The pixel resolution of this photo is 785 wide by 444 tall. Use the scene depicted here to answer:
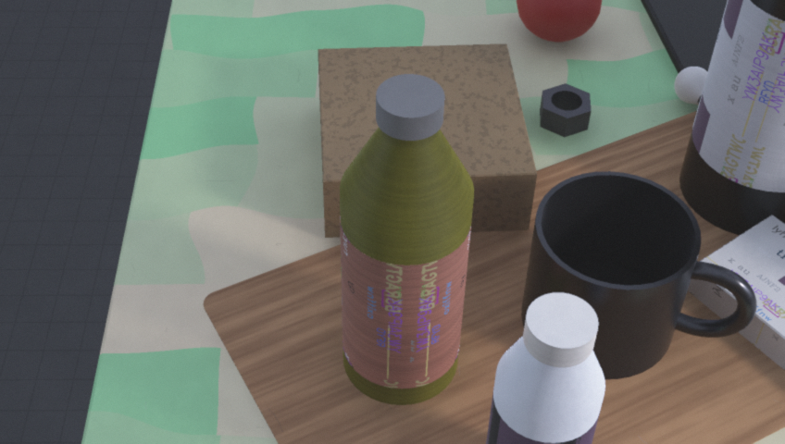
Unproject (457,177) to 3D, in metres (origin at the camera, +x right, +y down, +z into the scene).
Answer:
(0.030, -0.021, 0.517)

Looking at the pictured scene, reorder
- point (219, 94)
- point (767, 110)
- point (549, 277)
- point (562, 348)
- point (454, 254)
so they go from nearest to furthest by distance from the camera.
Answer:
1. point (562, 348)
2. point (454, 254)
3. point (549, 277)
4. point (767, 110)
5. point (219, 94)

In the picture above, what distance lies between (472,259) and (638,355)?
0.121 m

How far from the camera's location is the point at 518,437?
19.64 inches

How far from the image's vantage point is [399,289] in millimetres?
536

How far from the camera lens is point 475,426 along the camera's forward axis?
595 mm

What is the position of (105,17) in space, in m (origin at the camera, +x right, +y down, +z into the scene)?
(-0.592, -0.424, 2.336)

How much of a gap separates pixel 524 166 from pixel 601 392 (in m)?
0.204

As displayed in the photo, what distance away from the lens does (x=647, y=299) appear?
0.572 m

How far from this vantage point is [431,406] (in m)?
0.604

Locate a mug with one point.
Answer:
(627, 250)

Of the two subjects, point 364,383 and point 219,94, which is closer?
point 364,383

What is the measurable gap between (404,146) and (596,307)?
0.150 m

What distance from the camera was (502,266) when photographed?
2.215ft

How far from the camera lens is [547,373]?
475 millimetres

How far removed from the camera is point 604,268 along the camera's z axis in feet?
2.199

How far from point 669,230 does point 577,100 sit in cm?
17.0

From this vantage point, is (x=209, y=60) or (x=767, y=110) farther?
(x=209, y=60)

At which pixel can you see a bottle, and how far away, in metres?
(549, 377), 0.475 metres
